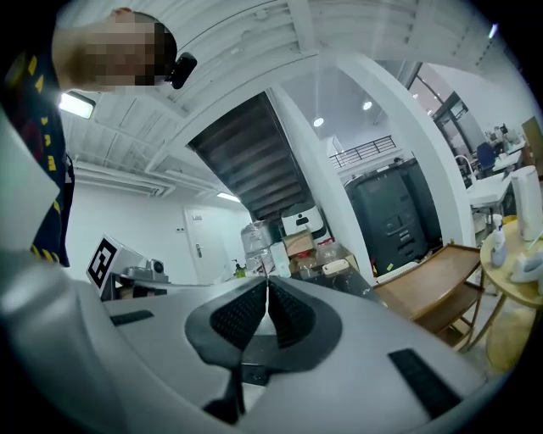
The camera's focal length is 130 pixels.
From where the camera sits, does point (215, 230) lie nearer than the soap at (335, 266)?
no

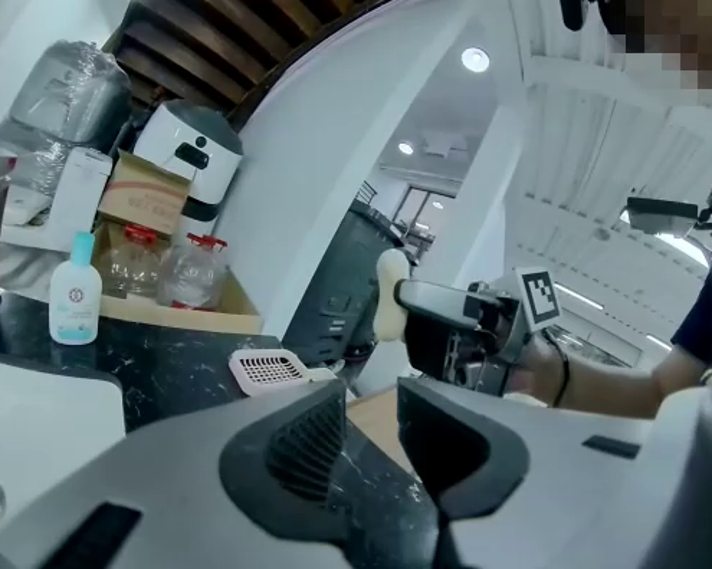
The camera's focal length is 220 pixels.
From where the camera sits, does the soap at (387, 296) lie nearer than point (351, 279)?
yes

